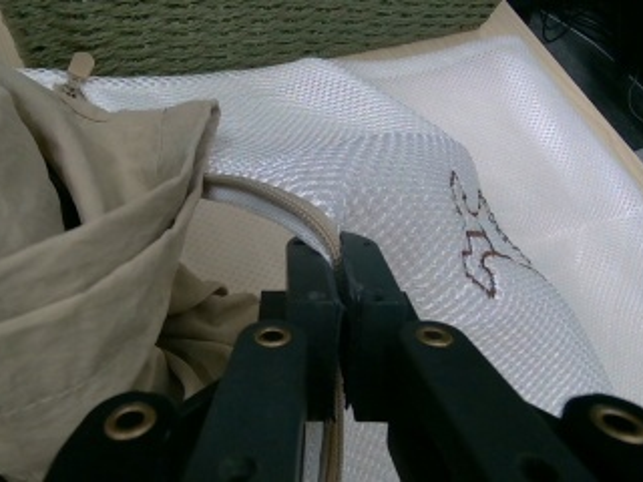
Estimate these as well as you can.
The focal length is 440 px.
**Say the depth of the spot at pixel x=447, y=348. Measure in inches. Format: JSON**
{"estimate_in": 2.7}

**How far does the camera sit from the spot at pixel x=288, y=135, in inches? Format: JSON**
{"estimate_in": 11.4}

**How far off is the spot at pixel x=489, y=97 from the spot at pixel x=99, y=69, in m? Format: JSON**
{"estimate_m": 0.294}

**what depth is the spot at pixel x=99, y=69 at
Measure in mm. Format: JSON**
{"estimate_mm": 255}

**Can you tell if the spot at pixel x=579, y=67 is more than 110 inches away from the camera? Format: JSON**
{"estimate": false}

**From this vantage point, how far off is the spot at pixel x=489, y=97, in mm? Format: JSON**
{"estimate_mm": 367}

